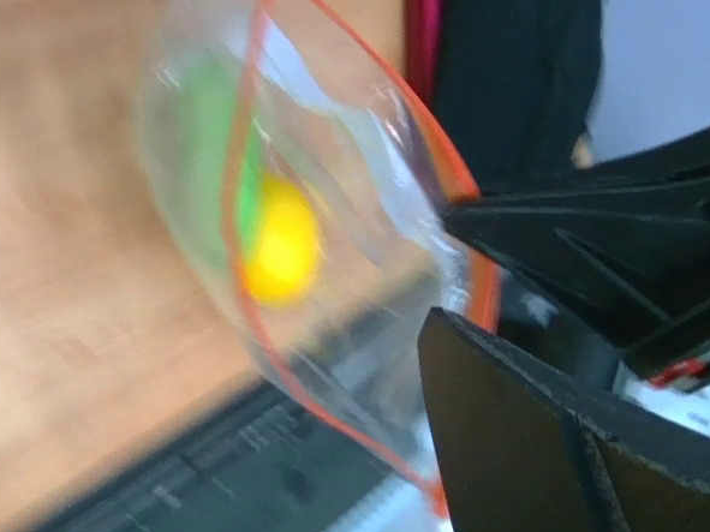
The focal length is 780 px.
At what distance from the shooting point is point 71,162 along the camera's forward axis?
40.8 cm

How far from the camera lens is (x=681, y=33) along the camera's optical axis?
764mm

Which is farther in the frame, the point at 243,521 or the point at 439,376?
the point at 243,521

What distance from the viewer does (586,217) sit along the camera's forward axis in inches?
10.64

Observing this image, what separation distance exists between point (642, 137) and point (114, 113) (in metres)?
0.60

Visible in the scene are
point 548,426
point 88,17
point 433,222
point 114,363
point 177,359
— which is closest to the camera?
point 548,426

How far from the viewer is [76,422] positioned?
43.2 cm

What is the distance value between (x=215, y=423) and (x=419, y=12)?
0.33 meters

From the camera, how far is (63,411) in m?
0.42

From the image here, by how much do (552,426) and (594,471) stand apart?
1.0cm

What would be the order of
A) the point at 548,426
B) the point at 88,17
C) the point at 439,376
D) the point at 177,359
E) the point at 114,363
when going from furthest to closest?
the point at 177,359 > the point at 114,363 > the point at 88,17 > the point at 439,376 > the point at 548,426

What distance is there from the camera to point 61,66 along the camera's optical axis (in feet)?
1.30

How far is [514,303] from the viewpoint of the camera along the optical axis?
2.041 ft

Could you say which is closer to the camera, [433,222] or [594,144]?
[433,222]

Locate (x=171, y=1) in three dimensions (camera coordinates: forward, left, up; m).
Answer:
(0.443, 0.108, 0.156)

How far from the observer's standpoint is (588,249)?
280mm

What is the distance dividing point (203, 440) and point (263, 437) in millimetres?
51

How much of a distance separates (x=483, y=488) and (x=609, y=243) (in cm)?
17.1

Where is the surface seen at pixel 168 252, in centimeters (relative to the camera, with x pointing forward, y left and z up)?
(46.5, 11.4, 0.8)

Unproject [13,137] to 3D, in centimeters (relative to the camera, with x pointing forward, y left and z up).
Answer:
(38.1, 17.8, 6.7)

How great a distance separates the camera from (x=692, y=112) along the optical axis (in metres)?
0.81

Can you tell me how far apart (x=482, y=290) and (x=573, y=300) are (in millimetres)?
31

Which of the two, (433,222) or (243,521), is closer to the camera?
(433,222)
